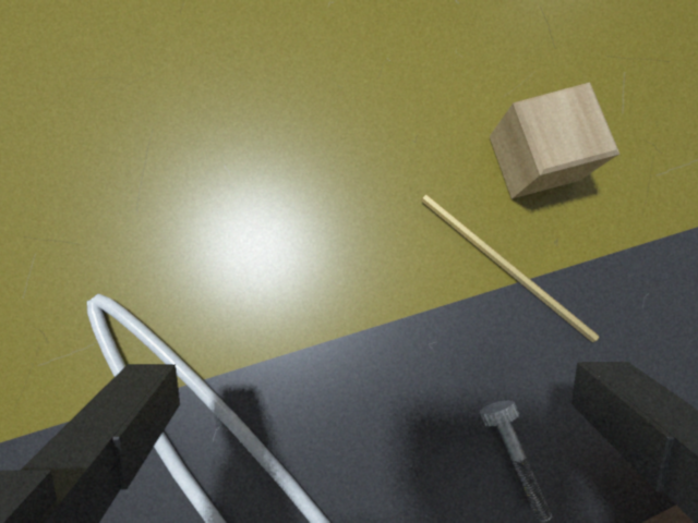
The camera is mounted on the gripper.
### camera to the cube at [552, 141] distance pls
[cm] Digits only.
14.1

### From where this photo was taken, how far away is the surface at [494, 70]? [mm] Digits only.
175

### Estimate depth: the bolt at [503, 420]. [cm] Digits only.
13.9

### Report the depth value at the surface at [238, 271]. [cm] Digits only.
16.0

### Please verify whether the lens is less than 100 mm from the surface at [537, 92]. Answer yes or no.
No.

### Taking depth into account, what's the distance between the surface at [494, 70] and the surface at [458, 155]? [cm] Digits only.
4.0

